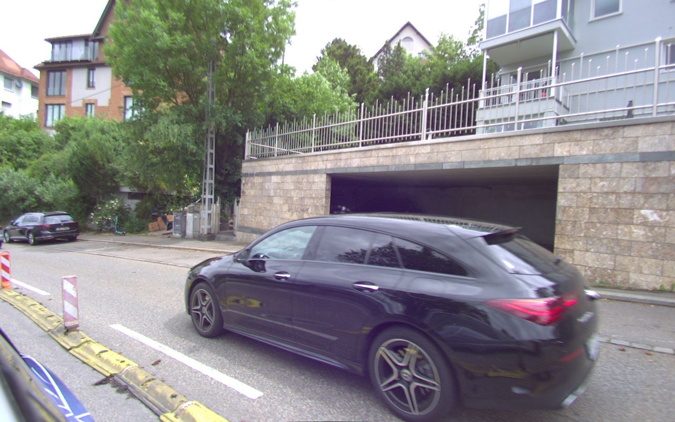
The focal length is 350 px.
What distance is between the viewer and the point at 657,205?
556cm

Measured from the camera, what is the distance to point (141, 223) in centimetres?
1990

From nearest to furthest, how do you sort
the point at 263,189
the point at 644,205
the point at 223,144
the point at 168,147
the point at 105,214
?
the point at 644,205
the point at 263,189
the point at 168,147
the point at 223,144
the point at 105,214

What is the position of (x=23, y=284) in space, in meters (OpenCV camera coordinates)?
(-6.55, 1.53, 7.45)

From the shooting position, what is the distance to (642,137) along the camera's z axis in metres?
5.70

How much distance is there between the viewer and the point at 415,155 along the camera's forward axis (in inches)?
343

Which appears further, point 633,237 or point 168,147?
point 168,147

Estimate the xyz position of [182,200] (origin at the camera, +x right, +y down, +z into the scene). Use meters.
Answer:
(-9.83, -0.59, 23.06)

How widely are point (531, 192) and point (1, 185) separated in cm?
3031

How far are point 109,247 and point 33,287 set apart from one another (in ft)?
27.5

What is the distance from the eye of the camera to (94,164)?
1930 centimetres

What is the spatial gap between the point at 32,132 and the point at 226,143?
68.8 feet

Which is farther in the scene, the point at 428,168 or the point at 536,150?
the point at 428,168

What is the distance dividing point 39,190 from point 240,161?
12.4m

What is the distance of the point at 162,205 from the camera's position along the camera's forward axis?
21.2m

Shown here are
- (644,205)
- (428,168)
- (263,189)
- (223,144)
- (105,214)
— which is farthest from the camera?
(105,214)

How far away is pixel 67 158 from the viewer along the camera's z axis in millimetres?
21850

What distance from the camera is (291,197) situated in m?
12.3

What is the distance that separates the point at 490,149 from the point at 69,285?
9.34 meters

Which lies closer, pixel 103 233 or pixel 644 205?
pixel 644 205

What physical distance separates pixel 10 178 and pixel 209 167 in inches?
661

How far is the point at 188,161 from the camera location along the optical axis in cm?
1466

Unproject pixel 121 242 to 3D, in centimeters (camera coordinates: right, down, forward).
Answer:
(-954, 144, 1587)
